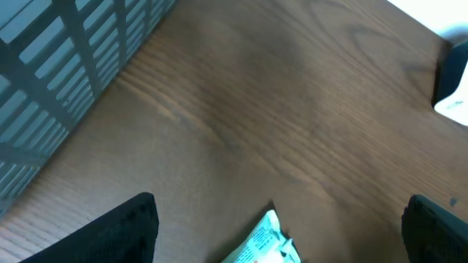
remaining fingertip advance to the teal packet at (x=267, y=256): 15.5 centimeters.
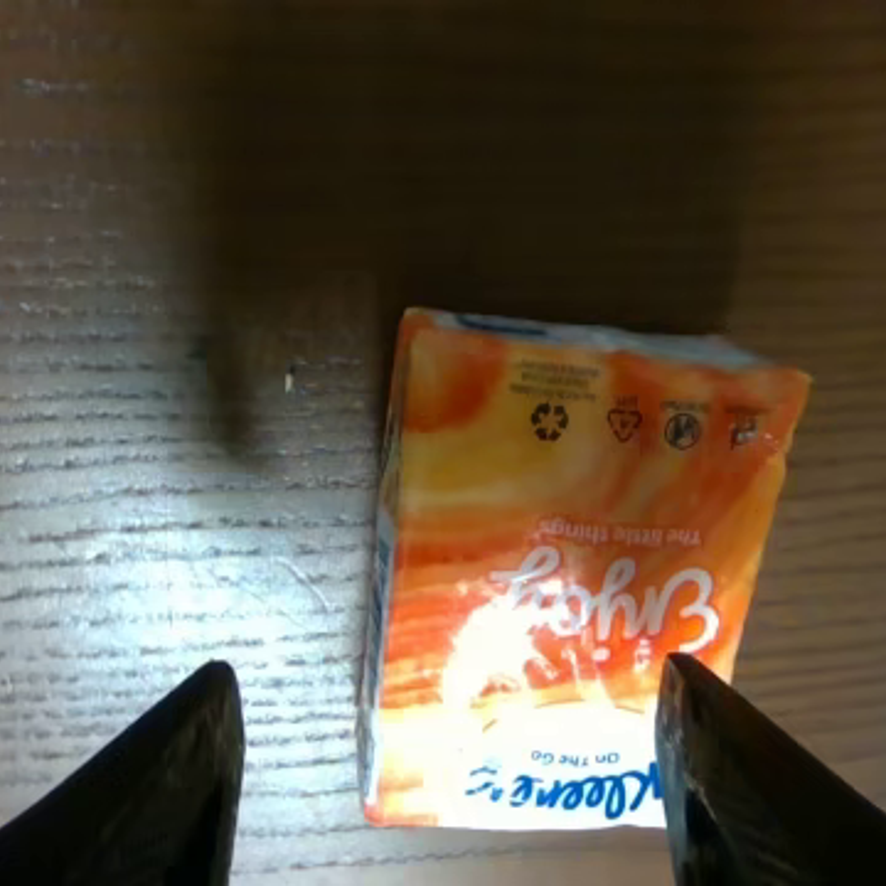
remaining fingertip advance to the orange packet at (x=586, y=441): 1.9 centimeters.
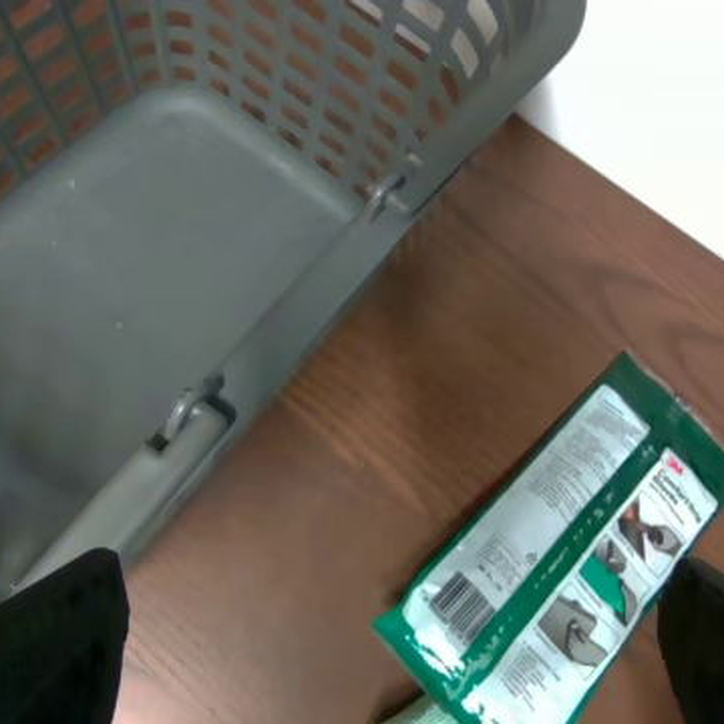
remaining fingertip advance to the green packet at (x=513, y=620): 23.7 centimeters.
